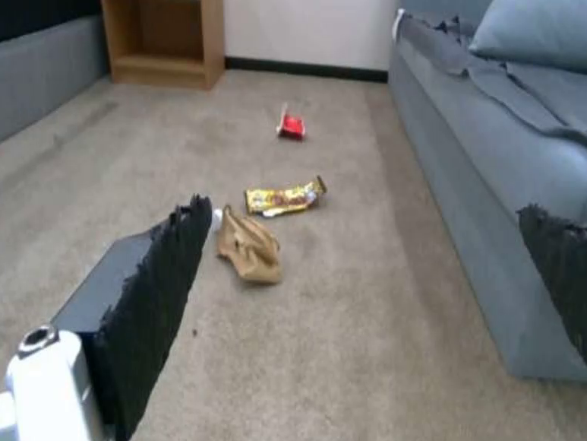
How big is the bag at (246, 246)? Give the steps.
Actual span ≈ 16.3 cm
Edges: (221, 221), (280, 280)
Span in the image = √((280 − 221)² + (280 − 221)²) = 83 px
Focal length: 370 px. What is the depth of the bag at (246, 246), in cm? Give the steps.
Distance from the camera = focal length × actual span / span in the image = 370 × 16.3 / 83 = 72.7 cm
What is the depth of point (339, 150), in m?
1.229
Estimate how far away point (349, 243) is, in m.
0.846
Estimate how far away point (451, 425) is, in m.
0.533
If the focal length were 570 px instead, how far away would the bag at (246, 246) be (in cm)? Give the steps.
Distance from the camera = focal length × actual span / span in the image = 570 × 16.3 / 83 = 111.9 cm
